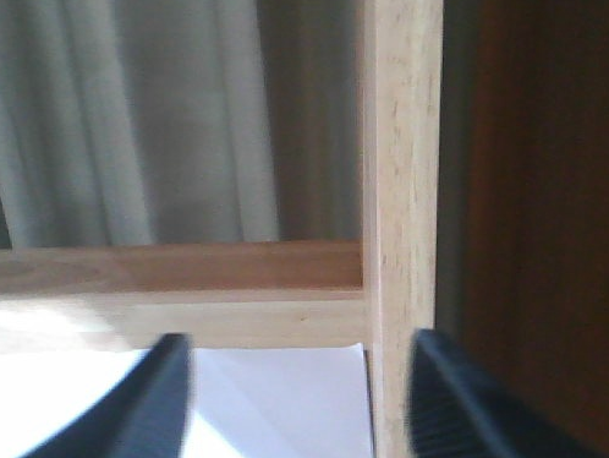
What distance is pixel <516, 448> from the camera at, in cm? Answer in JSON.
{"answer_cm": 7.8}
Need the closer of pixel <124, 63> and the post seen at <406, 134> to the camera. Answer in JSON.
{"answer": "post seen at <406, 134>"}
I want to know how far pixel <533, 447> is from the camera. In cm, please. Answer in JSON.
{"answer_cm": 7.8}
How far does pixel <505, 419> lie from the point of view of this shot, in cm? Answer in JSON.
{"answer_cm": 8.5}
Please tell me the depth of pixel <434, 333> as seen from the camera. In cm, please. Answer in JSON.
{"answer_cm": 11.6}
